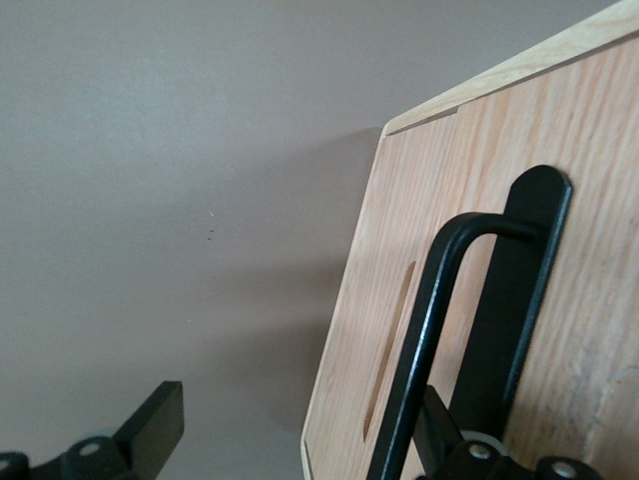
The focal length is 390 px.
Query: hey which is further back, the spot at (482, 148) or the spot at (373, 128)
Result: the spot at (373, 128)
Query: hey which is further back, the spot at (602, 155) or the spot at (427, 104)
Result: the spot at (427, 104)
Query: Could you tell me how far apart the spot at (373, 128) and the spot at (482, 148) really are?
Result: about 20.4 centimeters
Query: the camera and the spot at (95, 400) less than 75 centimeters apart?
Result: yes
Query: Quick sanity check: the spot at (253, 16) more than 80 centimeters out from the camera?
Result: no
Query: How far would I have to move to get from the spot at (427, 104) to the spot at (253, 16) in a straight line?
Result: about 18.6 centimeters
